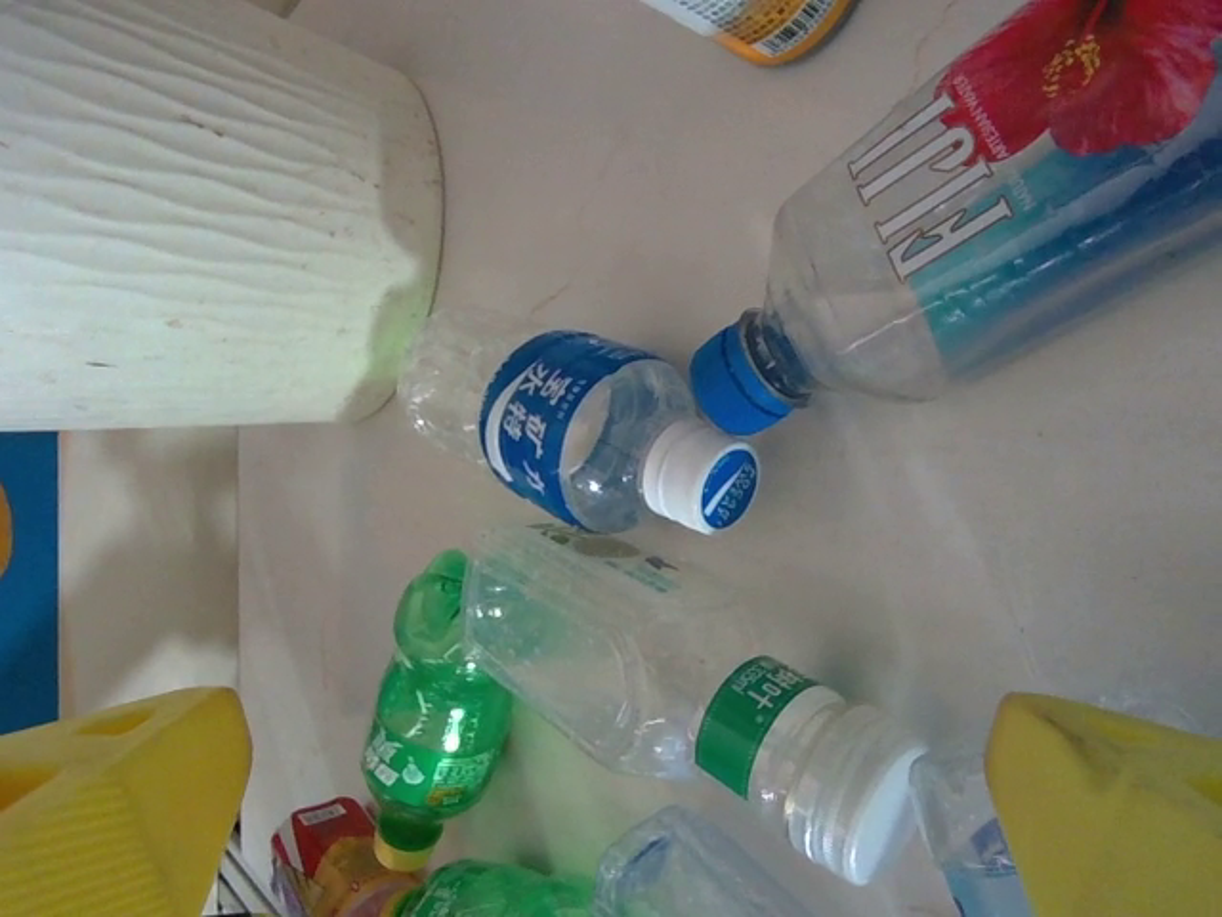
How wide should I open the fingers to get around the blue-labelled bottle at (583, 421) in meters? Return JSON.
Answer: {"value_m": 0.060}
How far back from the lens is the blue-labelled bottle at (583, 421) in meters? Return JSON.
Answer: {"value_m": 0.228}
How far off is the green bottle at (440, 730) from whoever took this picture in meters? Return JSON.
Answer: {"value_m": 0.310}
